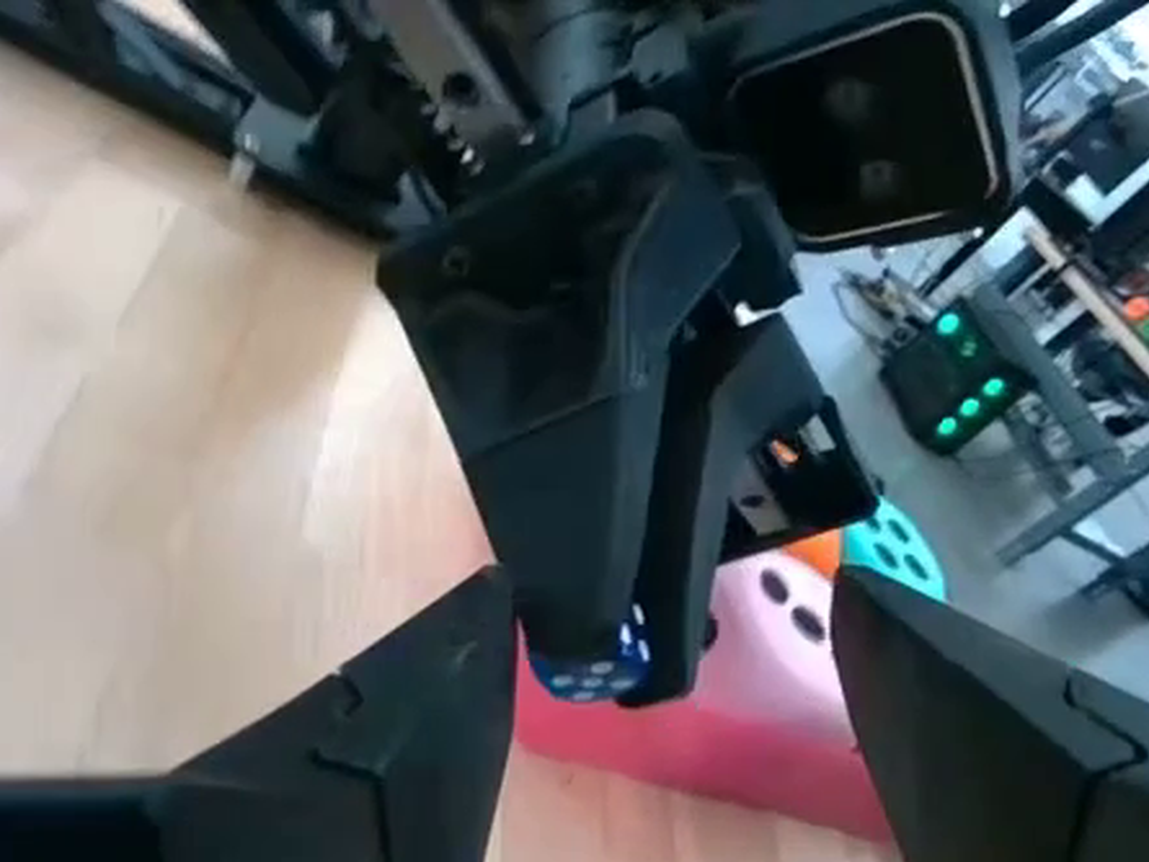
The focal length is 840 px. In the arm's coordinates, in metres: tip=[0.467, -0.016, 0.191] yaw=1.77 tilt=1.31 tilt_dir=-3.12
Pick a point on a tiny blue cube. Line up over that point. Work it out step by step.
Tiny blue cube: at (579, 682)
Spot straight below the gripper: (606, 676)
Gap right in the picture ≈ -0.001 m
Gap up in the picture ≈ 0.002 m
Picture right, in the arm's axes = (cos(yaw), sin(yaw)) = (cos(1.77), sin(1.77)) = (-0.198, 0.980)
Picture up, in the arm's axes = (-sin(yaw), cos(yaw)) = (-0.980, -0.198)
Move = gap right × picture right + gap up × picture up = -0.001 × (-0.198, 0.980) + 0.002 × (-0.980, -0.198) = (-0.002, -0.001) m
New position = tip + move = (0.467, -0.016) + (-0.002, -0.001) = (0.465, -0.017) m
Distance to move = √((-0.002)² + (-0.001)²) = 0.002 m
Lined up to begin with (within 0.02 m)? 0.002 < 0.02, so yes
